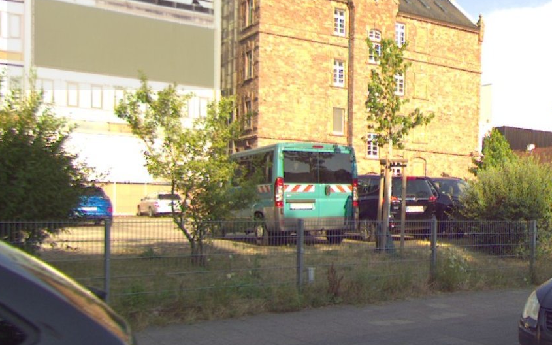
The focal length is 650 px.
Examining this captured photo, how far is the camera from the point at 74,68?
44.9 meters

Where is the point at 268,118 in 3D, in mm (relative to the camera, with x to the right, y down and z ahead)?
(-410, -3893, 50498)

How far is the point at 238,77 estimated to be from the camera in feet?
176

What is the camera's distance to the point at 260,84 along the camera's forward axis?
50.3m

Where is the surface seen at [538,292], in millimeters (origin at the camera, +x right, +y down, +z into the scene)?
(2133, 942, 4987)

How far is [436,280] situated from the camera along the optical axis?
32.8 feet

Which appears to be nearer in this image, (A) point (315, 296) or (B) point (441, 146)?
(A) point (315, 296)

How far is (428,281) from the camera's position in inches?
395

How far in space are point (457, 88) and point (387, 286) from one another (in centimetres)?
5169

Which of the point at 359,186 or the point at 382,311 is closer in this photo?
the point at 382,311

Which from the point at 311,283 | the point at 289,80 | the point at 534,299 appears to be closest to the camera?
the point at 534,299

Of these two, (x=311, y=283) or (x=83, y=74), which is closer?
(x=311, y=283)

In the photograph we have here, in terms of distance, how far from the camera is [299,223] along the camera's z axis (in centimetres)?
898

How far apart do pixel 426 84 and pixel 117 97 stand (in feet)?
161

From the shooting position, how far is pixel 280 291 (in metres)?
8.73

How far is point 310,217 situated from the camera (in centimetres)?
901

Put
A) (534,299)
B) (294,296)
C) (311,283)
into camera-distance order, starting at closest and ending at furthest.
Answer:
1. (534,299)
2. (294,296)
3. (311,283)

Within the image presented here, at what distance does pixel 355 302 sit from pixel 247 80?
44175mm

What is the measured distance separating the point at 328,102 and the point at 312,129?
8.38ft

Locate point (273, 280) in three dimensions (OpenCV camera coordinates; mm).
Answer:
(-29, 1621, 10180)

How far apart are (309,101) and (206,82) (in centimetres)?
833

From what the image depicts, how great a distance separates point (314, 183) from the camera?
1409 cm

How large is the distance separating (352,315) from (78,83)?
1574 inches
